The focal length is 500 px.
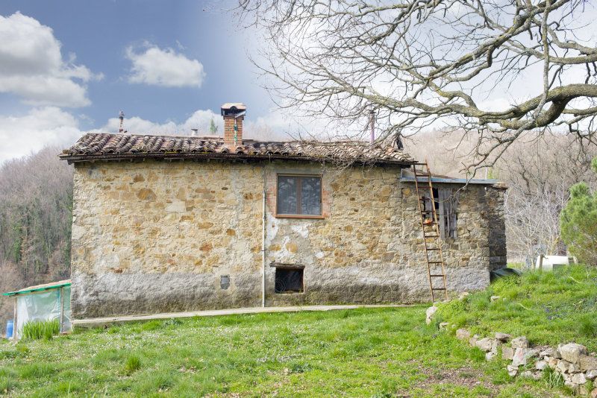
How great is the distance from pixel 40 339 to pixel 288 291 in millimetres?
5860

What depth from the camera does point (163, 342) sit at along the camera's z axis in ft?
28.4

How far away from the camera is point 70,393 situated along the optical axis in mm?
5840

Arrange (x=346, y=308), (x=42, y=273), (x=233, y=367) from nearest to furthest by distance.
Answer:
(x=233, y=367), (x=346, y=308), (x=42, y=273)

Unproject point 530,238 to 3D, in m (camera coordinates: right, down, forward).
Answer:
(11.18, 1.88, 23.81)

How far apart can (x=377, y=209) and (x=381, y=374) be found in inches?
293

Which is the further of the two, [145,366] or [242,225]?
[242,225]

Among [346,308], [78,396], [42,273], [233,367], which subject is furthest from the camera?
[42,273]

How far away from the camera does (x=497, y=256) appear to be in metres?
15.7

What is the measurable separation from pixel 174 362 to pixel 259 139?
9541 mm

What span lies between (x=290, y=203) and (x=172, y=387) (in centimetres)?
776

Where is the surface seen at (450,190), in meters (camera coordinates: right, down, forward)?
(4.29, -0.24, 13.98)

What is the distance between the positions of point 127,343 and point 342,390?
462 cm

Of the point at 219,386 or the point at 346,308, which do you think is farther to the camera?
the point at 346,308

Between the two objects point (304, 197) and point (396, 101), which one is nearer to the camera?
point (396, 101)

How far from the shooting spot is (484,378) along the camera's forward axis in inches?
245

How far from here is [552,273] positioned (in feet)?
32.5

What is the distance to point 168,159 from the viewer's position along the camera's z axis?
12797 mm

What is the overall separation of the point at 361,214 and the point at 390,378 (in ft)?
24.8

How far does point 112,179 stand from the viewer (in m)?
12.8

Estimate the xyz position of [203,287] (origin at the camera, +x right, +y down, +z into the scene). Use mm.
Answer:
(-2441, 2269, 12703)

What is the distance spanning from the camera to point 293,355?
7.46m

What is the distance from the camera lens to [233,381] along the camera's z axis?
6301 mm
